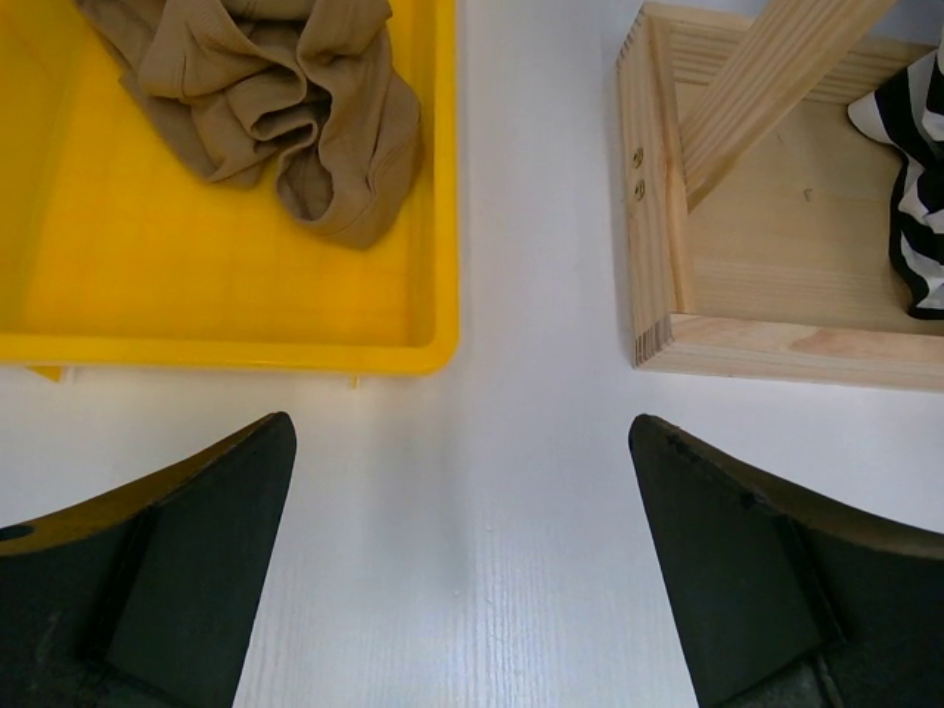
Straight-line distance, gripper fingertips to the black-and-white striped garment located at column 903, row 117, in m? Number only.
0.423
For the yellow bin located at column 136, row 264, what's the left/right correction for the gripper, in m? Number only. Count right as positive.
-0.188
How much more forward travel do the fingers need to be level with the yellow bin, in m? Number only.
0.164
